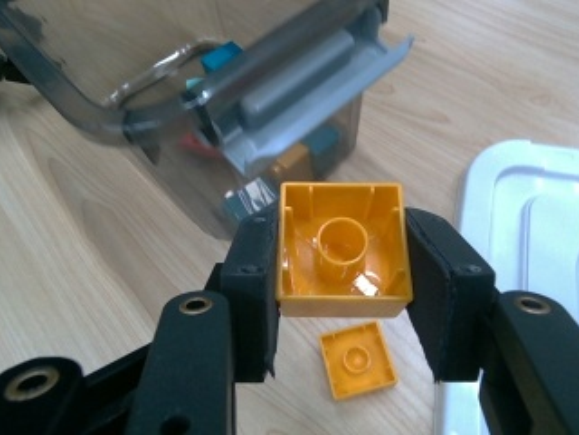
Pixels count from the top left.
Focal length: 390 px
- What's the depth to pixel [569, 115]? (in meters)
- 0.262 m.
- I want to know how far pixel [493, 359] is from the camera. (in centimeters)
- 7.0 cm.
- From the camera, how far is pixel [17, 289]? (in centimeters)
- 26.0 cm.
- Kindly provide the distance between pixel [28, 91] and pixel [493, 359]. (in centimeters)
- 42.7 cm.
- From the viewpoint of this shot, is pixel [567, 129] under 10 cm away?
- Nope.
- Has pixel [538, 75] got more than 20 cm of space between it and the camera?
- Yep.
